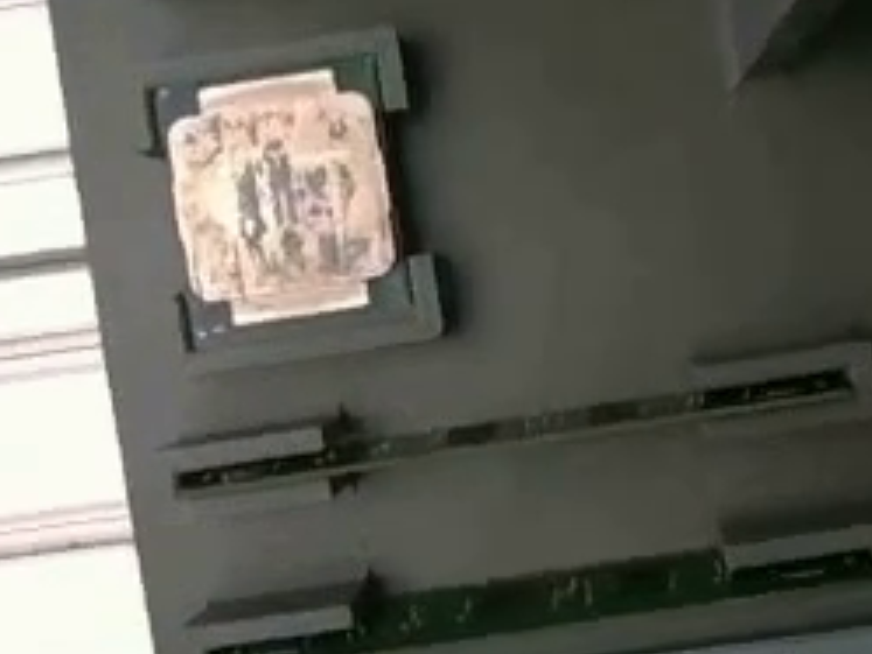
Operator: Turning the photo upside down by spinning it 180 degrees, on which side would the processor chip located at <274, 169> appear, right or left?
[A] left
[B] right
Robot: B
Operator: Suppose a fan blew on the processor chip located at <274, 169> from the side that faces the centre of the picture. Which way would it get pushed, right or left?
[A] right
[B] left
Robot: B
